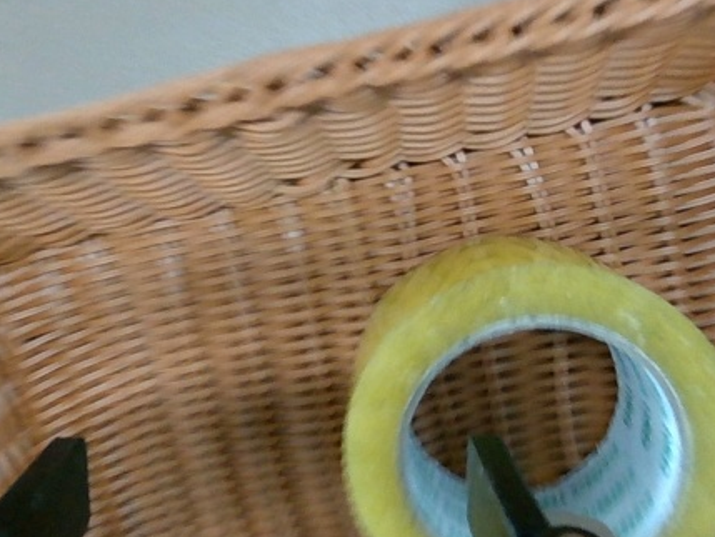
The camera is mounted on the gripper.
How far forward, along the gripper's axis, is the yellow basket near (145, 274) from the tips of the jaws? 7.6 cm.
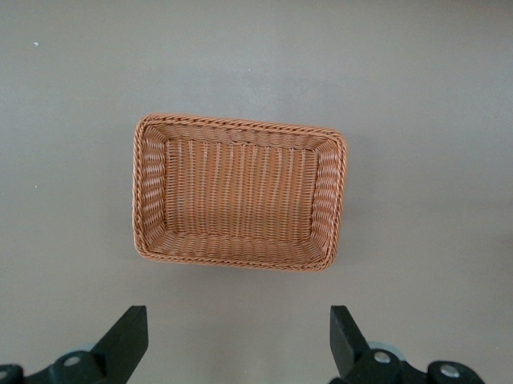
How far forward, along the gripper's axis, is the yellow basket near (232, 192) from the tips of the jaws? 40.7 cm.
